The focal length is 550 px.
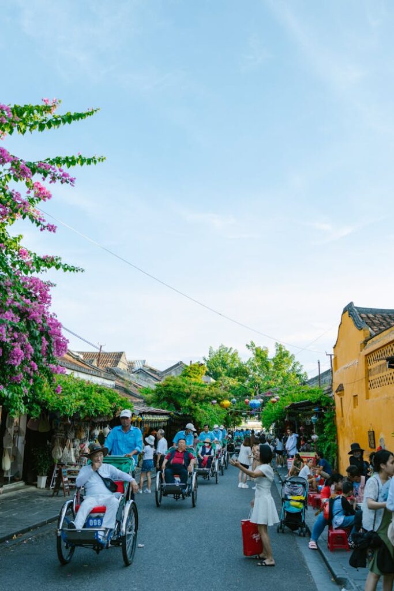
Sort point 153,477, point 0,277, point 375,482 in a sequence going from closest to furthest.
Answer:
point 375,482, point 0,277, point 153,477

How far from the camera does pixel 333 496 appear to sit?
9.21 metres

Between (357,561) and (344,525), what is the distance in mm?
2789

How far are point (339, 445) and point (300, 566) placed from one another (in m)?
12.0

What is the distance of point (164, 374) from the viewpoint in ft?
247

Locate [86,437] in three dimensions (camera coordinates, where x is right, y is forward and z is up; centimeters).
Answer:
(-377, 1859, -484)

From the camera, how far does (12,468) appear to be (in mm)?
15125

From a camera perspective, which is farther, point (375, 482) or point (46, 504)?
point (46, 504)

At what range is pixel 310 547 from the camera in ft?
27.9

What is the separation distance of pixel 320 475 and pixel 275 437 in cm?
2524

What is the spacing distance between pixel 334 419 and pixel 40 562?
46.9ft

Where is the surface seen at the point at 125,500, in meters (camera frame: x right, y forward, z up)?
(-1.00, 7.63, -2.86)

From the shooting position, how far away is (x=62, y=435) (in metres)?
15.9

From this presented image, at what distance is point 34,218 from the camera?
8.95m

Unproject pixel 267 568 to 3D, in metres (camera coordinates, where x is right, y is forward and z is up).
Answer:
(0.93, 7.19, -3.58)

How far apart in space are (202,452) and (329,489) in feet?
30.4

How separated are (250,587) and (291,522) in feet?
12.8

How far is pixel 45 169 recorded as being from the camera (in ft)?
26.9

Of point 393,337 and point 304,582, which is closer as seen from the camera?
point 304,582

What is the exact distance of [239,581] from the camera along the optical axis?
6.48 meters

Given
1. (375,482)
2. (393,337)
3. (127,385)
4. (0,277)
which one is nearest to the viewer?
(375,482)

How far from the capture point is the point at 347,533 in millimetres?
8234

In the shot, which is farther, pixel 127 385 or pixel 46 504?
pixel 127 385
